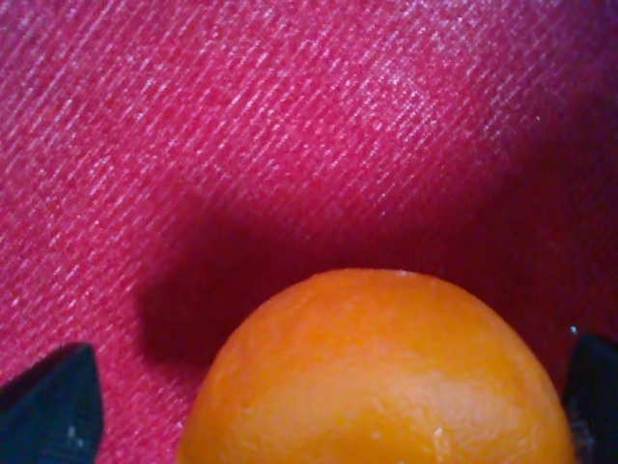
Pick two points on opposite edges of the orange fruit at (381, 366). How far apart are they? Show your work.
True span ≈ 5.9 cm
Opposite edges: (211, 366), (542, 366)
Span in pixels = 542 - 211 = 331 px
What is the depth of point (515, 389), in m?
0.095
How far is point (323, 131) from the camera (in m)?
0.128
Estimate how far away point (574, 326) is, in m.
0.142
